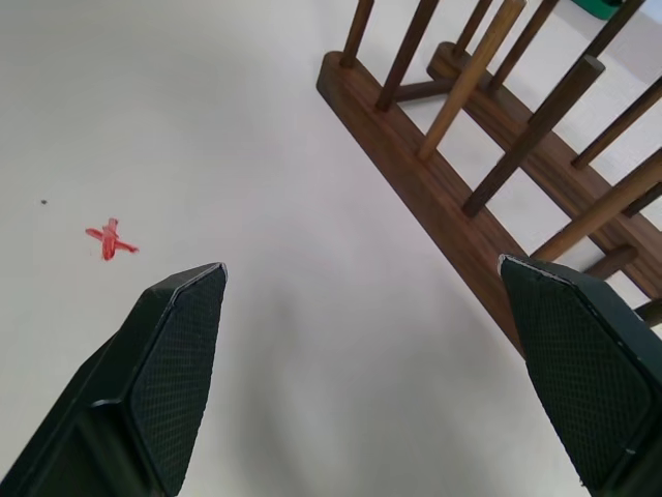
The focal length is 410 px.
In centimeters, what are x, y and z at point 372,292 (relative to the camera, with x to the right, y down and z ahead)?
(2.1, 2.0, 18.5)

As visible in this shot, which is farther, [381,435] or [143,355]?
[381,435]

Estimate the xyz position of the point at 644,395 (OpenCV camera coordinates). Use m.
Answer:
(0.047, 0.022, 0.059)

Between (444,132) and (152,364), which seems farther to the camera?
(444,132)

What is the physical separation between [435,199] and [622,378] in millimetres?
145

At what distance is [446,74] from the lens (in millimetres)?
284

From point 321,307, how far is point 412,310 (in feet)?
0.140

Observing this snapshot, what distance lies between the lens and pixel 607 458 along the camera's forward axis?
6.5cm

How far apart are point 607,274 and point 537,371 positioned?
17.3 cm

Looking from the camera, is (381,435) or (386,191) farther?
(386,191)

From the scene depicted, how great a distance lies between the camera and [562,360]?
7.7 centimetres

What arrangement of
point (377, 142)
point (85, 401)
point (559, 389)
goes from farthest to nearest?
point (377, 142), point (559, 389), point (85, 401)

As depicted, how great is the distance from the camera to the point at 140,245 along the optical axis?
0.171 meters

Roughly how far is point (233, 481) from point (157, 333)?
0.089m

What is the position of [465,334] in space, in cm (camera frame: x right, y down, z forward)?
(6.3, 3.9, 18.4)

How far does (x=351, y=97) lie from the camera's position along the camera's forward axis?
0.230 m

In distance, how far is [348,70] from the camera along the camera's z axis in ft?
0.783

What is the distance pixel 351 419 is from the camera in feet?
0.493

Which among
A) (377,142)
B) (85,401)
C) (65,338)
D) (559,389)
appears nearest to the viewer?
(85,401)

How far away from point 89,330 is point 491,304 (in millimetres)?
169

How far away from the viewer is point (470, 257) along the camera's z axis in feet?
0.634

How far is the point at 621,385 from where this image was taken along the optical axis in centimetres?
6.2

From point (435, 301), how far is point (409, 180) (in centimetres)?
6.4
